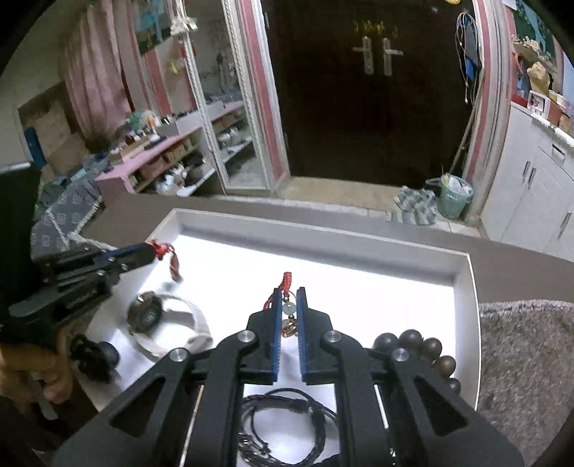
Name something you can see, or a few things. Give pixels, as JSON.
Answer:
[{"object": "white band", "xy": [165, 320]}]

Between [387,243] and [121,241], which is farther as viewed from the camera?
[121,241]

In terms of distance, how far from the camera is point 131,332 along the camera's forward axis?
145 millimetres

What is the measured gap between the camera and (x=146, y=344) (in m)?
0.146

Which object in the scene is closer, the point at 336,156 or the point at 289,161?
the point at 336,156

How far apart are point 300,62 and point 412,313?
5.187 ft

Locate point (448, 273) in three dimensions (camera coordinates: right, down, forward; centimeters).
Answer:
(15.2, 3.5, 16.6)

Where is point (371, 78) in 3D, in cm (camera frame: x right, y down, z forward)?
(53.5, -100.8, 107.1)

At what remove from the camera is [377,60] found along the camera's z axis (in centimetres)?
96.7

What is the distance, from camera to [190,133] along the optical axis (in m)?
1.327

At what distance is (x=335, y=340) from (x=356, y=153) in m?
1.653

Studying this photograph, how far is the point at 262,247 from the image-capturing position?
9.09 inches

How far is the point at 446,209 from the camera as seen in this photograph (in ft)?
4.005

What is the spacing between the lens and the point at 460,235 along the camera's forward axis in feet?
0.705

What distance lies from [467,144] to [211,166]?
1.901 m

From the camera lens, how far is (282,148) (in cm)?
163.4

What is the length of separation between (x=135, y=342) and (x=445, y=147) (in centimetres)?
177.9

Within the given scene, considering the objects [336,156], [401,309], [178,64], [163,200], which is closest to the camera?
[401,309]
